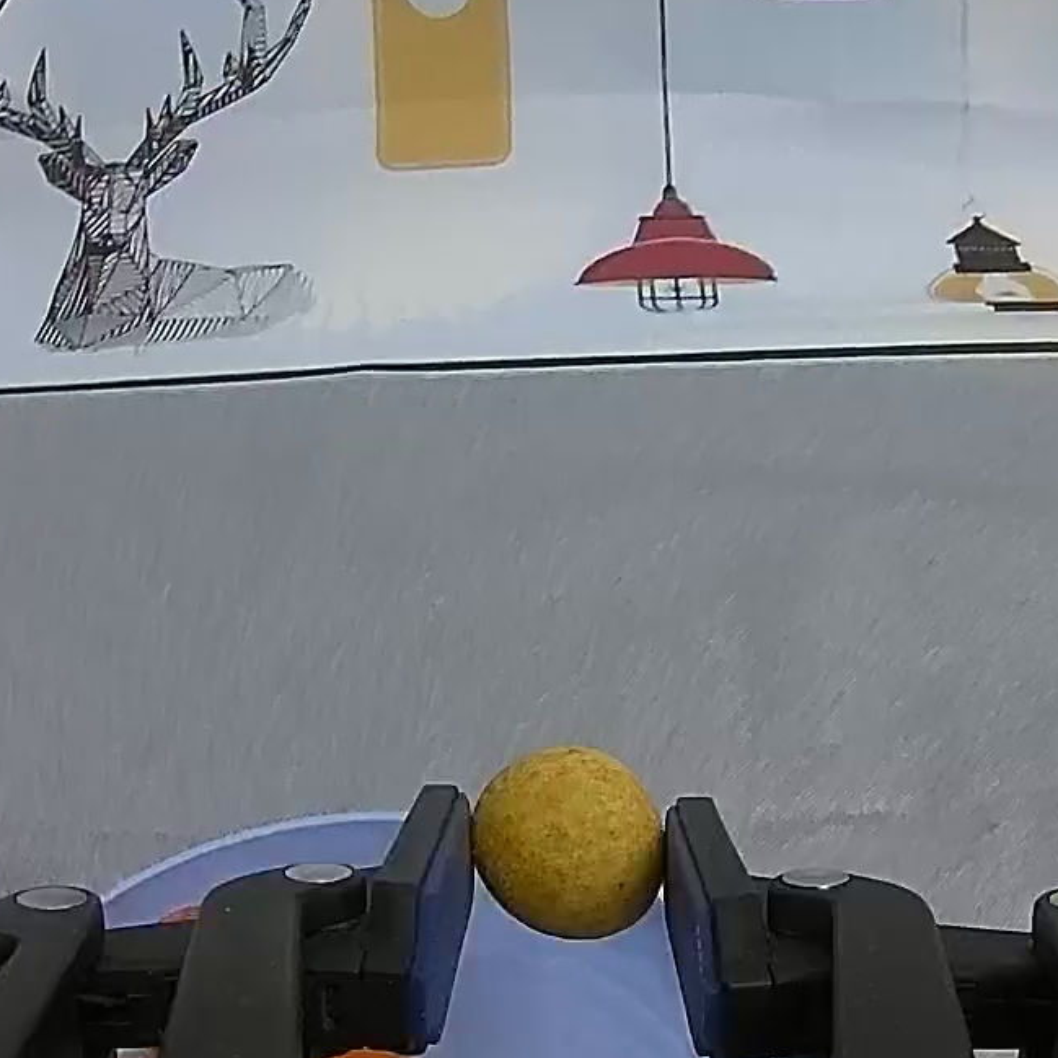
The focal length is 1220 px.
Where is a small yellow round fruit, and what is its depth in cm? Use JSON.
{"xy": [568, 837], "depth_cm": 13.0}
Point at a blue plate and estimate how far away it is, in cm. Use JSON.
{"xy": [568, 1042], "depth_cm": 25.3}
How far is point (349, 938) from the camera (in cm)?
10.1
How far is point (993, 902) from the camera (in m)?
0.278
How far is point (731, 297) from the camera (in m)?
0.481
